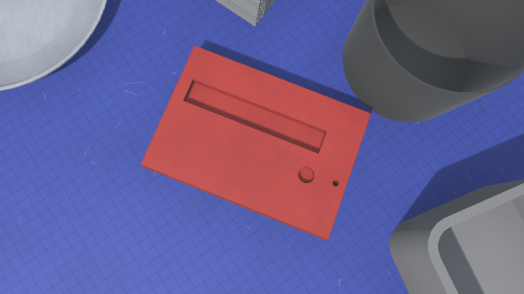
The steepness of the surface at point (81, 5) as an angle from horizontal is 18 degrees.
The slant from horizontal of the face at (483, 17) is 87 degrees.
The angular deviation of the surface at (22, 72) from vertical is 66 degrees.
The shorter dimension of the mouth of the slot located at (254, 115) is 0.02 meters.
